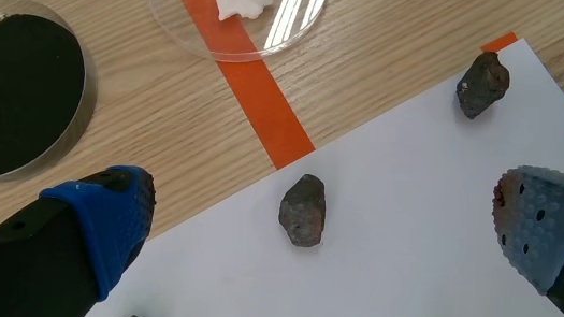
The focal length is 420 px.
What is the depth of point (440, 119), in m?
0.196
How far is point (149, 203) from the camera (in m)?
0.109
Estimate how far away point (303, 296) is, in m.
0.179
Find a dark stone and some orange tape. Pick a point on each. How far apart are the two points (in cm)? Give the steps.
Dark stone: at (303, 205), depth ≈ 16.2 cm
Orange tape: at (277, 127), depth ≈ 19.5 cm
Offset across the image ≈ 3.6 cm
Depth offset = 19.5 - 16.2 = 3.3 cm
Straight-line distance = √(offset across the image² + depth offset²) = √(3.6² + 3.3²) = 4.9 cm
